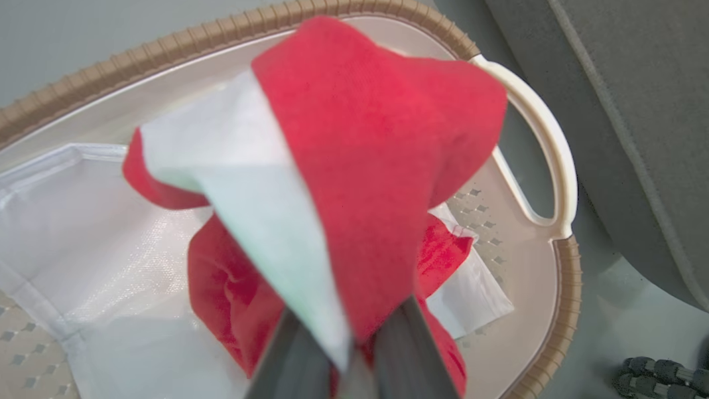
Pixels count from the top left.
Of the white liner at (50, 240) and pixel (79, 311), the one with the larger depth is pixel (79, 311).
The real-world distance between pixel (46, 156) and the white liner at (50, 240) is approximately 46 mm.
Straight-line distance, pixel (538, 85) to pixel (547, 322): 237 mm.
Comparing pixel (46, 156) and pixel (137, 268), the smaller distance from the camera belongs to pixel (46, 156).
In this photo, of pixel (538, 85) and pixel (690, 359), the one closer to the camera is pixel (538, 85).
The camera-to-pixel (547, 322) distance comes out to 189 mm.
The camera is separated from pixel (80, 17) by 253 mm.
